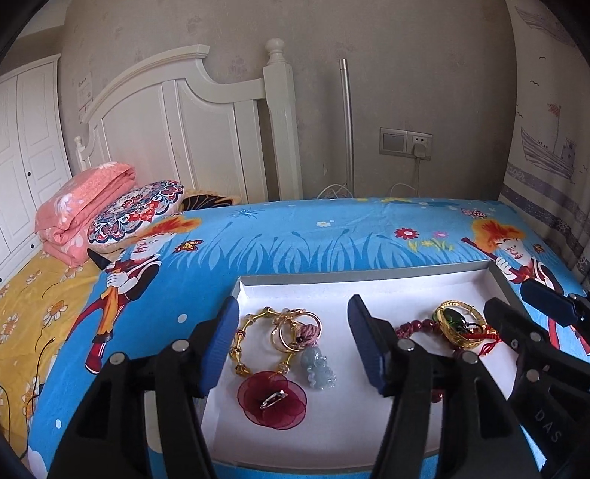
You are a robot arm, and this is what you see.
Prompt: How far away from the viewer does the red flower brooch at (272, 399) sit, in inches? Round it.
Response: 5 inches

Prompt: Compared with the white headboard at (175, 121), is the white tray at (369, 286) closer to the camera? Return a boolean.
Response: True

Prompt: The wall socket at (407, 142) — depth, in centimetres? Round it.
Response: 61 centimetres

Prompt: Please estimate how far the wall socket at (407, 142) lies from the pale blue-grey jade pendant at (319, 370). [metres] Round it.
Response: 0.69 metres

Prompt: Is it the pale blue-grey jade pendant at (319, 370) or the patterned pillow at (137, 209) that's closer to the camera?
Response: The pale blue-grey jade pendant

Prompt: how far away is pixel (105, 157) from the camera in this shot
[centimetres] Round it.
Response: 92 centimetres

